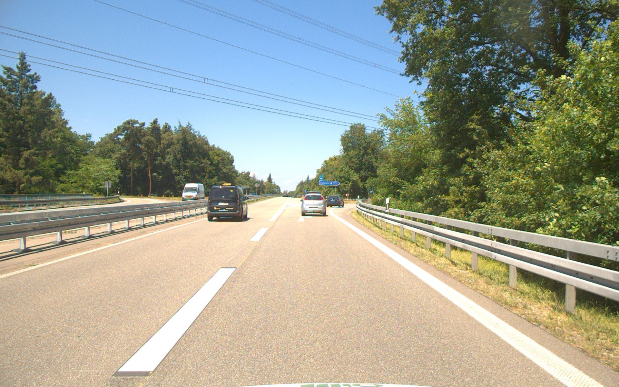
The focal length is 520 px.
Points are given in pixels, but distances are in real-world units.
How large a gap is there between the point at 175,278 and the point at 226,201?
16.5 meters

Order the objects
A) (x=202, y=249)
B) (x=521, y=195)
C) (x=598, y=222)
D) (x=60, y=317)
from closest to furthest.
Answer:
(x=60, y=317)
(x=598, y=222)
(x=521, y=195)
(x=202, y=249)

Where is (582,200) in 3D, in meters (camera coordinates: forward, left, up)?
(9.06, -4.66, -0.16)

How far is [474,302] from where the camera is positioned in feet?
24.2

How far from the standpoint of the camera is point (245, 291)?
801 cm

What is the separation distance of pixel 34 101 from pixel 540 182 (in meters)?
67.6

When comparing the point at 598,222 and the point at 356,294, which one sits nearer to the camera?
the point at 356,294

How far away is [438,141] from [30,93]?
61.1 m

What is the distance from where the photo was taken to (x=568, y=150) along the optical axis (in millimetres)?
10359

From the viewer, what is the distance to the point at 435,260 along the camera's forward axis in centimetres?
1211

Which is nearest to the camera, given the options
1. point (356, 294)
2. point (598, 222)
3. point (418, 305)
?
point (418, 305)

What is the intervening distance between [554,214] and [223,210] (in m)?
18.7

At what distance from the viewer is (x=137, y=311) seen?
673 centimetres

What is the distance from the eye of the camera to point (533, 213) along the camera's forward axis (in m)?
10.6

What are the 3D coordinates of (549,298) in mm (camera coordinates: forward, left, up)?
(8860, -4005, -1749)

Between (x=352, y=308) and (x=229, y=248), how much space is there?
7.75m

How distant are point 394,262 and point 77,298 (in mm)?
6733

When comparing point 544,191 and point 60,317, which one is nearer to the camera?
point 60,317

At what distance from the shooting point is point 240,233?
1938 centimetres

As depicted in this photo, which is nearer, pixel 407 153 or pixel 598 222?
pixel 598 222

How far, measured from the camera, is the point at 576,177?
9.75 m

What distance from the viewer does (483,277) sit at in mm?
9836

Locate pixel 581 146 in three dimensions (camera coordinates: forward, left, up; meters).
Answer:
(10.37, -5.32, 0.83)
